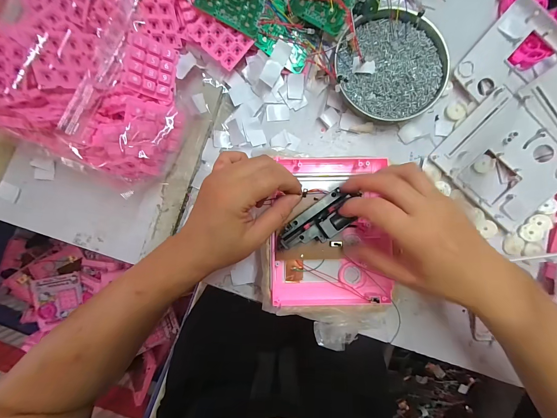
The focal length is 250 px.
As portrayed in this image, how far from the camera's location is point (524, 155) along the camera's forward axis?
1.021 feet

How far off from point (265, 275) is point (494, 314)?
0.666 ft

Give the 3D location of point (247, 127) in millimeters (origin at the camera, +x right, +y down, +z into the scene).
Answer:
(-39, -101, 312)

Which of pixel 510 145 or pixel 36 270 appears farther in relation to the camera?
pixel 36 270

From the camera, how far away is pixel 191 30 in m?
0.282

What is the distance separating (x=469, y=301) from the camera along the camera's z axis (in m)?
0.207

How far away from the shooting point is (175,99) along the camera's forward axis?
0.948 feet

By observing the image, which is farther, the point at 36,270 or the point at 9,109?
the point at 36,270

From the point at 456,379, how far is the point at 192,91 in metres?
0.794

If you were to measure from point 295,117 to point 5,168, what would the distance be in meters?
0.364

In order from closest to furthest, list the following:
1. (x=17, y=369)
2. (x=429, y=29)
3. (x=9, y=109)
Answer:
1. (x=17, y=369)
2. (x=9, y=109)
3. (x=429, y=29)

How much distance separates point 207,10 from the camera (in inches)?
10.84

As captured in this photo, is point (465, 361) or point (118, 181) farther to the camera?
point (465, 361)

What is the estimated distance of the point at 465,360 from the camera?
1.043 feet

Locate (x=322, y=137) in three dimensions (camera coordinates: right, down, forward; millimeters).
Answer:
(56, -92, 325)

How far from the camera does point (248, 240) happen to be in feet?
0.721

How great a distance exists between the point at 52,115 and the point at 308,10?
30.3 cm

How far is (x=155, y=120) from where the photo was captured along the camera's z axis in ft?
0.884

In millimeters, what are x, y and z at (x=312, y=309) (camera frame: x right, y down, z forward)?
(38, 111, 281)

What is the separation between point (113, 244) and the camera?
31.2cm

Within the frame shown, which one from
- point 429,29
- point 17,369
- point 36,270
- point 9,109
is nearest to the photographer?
point 17,369

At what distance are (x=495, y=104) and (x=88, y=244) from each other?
1.717 feet

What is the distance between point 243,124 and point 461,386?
2.429 feet
